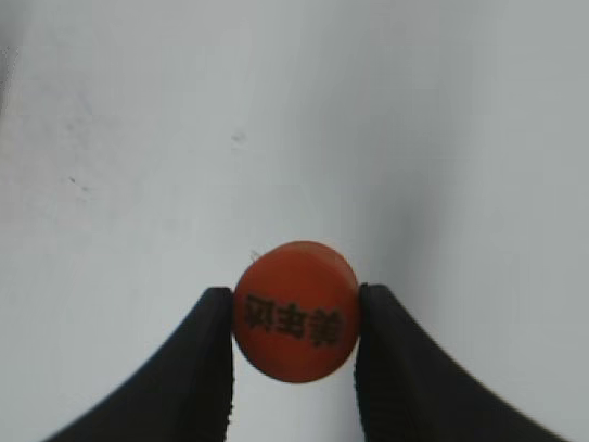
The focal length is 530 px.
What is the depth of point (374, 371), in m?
0.099
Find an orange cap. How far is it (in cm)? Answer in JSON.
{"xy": [296, 313], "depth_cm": 11.1}
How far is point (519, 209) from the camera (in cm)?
34.5
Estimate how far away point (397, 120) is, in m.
0.345
